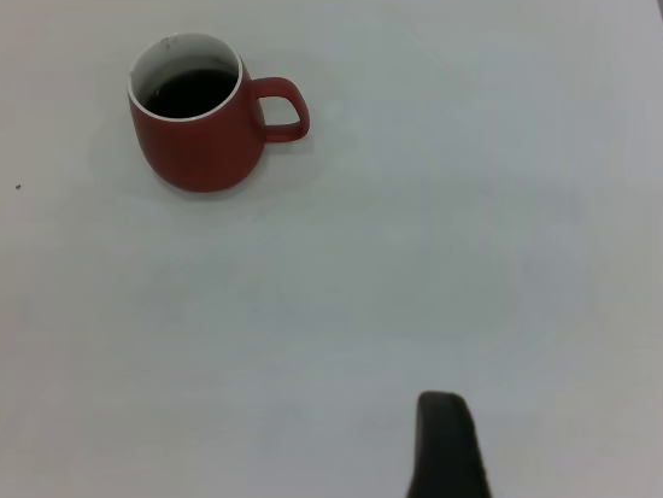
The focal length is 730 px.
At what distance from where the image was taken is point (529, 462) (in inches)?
18.32

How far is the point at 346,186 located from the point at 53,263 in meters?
0.23

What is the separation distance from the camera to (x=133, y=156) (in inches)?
22.92

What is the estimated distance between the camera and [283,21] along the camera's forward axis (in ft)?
2.15

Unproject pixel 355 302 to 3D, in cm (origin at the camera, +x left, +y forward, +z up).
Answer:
(-1.7, 52.0, -3.8)

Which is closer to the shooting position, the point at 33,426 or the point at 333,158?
the point at 33,426

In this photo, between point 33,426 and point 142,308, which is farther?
point 142,308

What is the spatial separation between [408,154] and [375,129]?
36 millimetres

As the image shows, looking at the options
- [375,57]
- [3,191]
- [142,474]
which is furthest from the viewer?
[375,57]

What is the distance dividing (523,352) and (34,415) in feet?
1.07

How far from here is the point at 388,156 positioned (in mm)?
581

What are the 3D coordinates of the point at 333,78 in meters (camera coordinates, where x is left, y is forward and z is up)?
(-0.001, 0.621, 0.144)

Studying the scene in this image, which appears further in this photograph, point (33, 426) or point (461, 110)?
point (461, 110)

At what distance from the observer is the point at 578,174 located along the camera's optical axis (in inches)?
22.51

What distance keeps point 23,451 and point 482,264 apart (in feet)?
1.09

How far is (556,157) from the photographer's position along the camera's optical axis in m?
0.58

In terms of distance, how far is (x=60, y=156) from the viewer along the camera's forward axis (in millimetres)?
582

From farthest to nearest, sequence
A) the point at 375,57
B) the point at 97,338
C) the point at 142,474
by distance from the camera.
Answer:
the point at 375,57
the point at 97,338
the point at 142,474

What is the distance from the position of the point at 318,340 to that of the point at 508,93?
0.882 feet

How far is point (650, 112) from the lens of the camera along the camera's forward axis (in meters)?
0.60

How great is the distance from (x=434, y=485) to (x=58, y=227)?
1.663 feet

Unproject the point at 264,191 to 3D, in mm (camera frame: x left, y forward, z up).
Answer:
(52, 566, 45)

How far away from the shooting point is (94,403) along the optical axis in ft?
1.59
